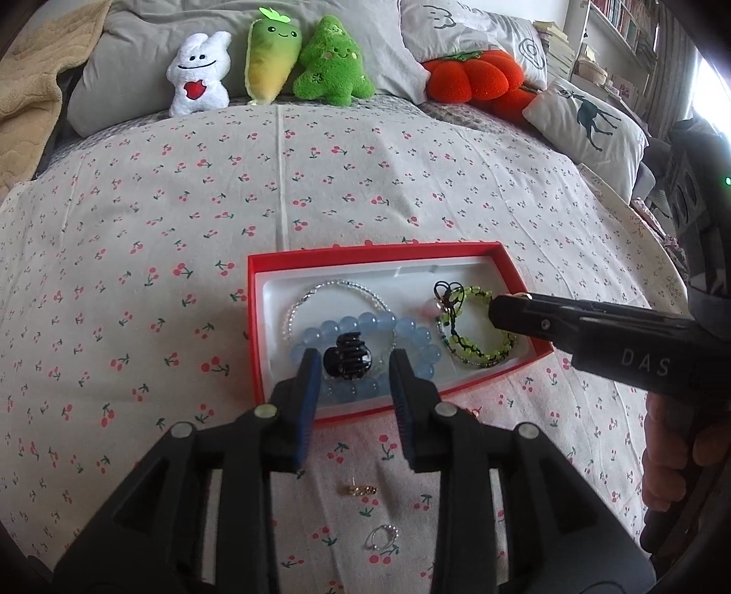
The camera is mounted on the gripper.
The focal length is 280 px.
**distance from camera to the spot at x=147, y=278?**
~0.184 m

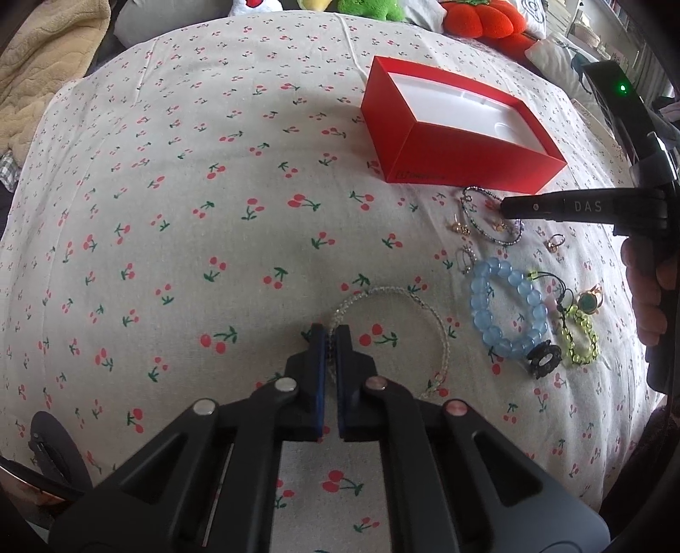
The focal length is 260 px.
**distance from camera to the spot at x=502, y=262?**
~0.152 m

